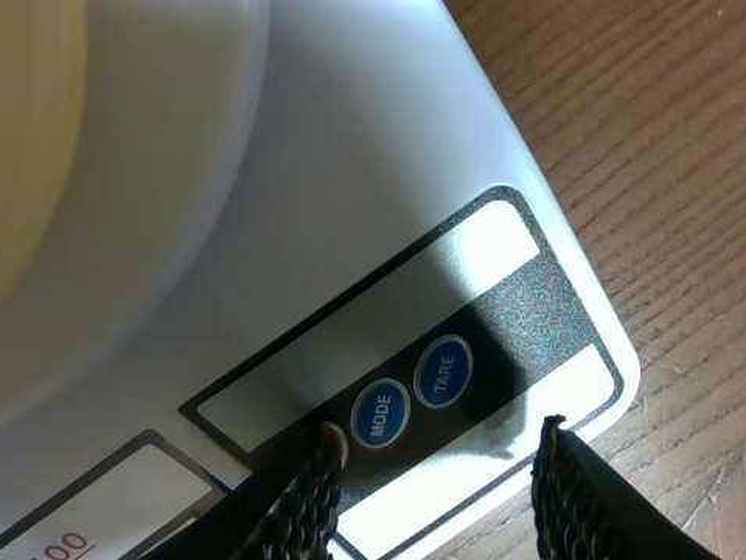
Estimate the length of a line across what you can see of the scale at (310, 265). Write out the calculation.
Physical size ≈ 9.0 cm
Edge pixels: (22, 280), (597, 280)
Size in pixels = 597 - 22 = 575 px
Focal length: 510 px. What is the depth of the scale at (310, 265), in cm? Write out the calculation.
Depth = focal length * physical size / size in pixels = 510 * 9.0 / 575 = 8.0 cm
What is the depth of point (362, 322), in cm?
8.7
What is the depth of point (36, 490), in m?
0.083
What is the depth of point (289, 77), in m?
0.073
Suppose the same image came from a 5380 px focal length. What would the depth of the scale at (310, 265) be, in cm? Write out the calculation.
Depth = focal length * physical size / size in pixels = 5380 * 9.0 / 575 = 84.2 cm
